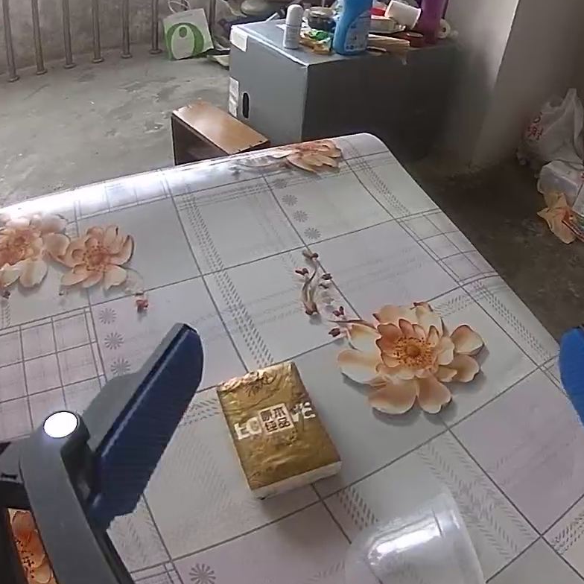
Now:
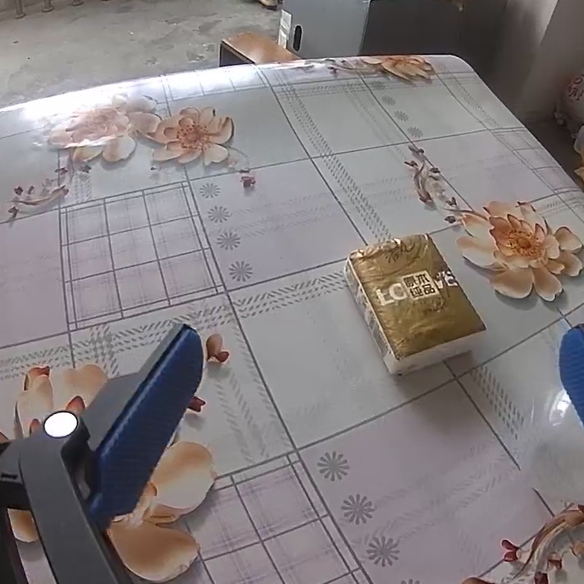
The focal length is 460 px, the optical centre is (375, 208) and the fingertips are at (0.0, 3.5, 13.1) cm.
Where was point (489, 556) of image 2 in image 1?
out of view
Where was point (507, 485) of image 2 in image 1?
out of view
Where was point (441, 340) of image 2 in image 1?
[293, 473]
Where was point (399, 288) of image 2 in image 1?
[255, 422]
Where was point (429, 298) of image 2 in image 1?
[283, 432]
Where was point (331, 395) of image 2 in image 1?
[200, 515]
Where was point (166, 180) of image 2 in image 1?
[71, 306]
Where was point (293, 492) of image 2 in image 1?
out of view
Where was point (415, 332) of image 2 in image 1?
[266, 466]
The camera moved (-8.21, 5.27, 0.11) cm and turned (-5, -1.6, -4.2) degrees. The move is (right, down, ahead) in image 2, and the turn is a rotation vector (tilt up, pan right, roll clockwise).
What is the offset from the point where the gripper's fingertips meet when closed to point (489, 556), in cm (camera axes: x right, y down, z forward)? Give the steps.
In image 1: out of view, so can't triangulate
Depth: about 16.8 cm
Right of the camera: about 5.5 cm
Down from the camera: about 16.6 cm
From the fingertips = (right, down, depth) - fingertips = (5.5, 16.6, 16.8) - (0.0, 3.5, 13.1) = (5.5, 13.1, 3.7) cm
Between the fingers? no
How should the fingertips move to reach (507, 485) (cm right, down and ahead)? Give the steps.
In image 1: out of view, so can't triangulate
Depth: about 19.9 cm
Right of the camera: about 6.8 cm
Down from the camera: about 14.3 cm
From the fingertips = (right, down, depth) - fingertips = (6.8, 14.3, 19.9) - (0.0, 3.5, 13.1) = (6.8, 10.8, 6.8) cm
Between the fingers? no
